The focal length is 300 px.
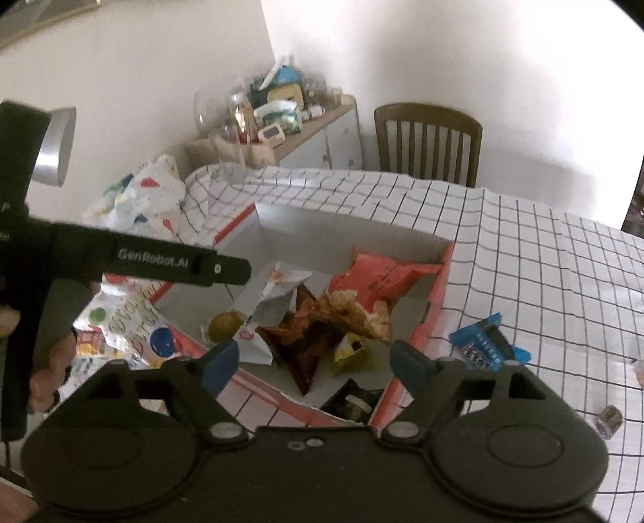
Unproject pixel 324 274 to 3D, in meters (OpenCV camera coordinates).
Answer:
(0.013, 0.003, 0.432)

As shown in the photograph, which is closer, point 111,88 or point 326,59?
point 111,88

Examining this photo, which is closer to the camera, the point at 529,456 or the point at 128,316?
the point at 529,456

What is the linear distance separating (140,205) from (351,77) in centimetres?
96.7

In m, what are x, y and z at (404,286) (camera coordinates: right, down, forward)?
(0.078, 0.012, 0.255)

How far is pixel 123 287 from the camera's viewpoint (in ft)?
1.246

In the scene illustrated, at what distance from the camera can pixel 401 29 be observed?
2.608 ft

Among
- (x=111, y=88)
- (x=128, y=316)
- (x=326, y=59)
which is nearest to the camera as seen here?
(x=128, y=316)

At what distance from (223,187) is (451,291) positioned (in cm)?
56.6

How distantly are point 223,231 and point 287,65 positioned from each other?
1.098 metres

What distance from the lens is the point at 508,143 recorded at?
2.966 feet

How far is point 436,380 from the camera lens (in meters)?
0.078

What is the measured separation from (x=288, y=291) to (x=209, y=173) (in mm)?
523

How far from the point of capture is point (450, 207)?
504mm

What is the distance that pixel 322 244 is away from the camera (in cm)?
39.9

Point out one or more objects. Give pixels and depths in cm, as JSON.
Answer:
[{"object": "wooden chair", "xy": [428, 141], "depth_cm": 105.0}, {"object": "white packet", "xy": [267, 300], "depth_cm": 31.6}, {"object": "open red-and-white cardboard box", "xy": [436, 290], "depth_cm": 24.7}, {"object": "red bag", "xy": [374, 278], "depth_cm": 25.6}, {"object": "blue snack packet", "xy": [486, 346], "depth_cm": 27.0}, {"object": "balloon-print bag", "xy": [137, 201], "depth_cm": 54.8}]

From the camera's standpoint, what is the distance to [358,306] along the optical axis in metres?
0.250

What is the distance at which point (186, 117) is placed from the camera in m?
0.818
